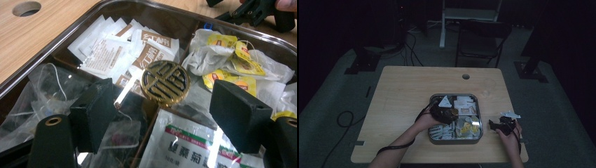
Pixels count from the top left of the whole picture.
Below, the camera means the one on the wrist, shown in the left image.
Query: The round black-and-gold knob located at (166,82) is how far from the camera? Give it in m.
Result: 0.096
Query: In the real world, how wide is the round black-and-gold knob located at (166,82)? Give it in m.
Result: 0.032
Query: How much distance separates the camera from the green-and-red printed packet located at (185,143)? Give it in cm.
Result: 11.6
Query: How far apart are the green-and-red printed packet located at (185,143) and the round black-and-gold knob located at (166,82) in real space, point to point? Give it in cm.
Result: 5.4
